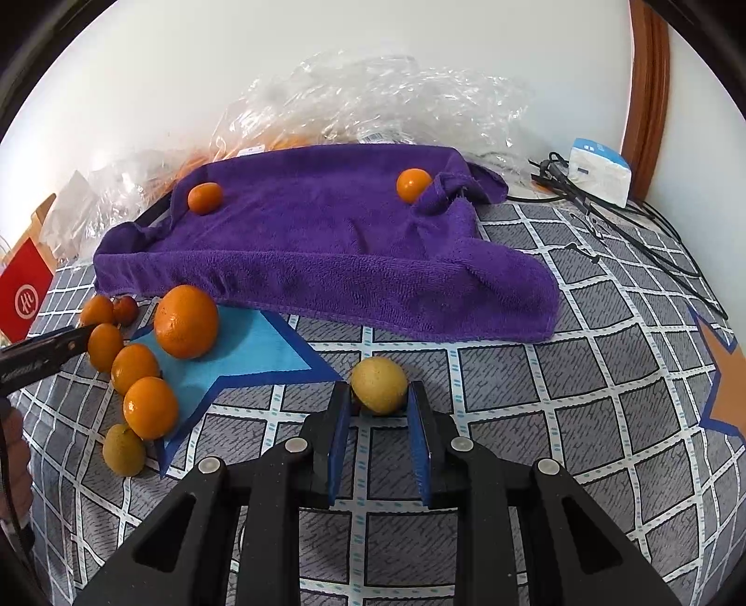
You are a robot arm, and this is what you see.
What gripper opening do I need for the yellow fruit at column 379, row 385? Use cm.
2 cm

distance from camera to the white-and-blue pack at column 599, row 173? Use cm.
24 cm

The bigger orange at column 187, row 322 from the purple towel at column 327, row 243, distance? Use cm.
11 cm

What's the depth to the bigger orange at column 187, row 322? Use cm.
13 cm

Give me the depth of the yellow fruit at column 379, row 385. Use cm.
11 cm

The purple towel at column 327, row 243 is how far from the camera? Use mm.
196 mm

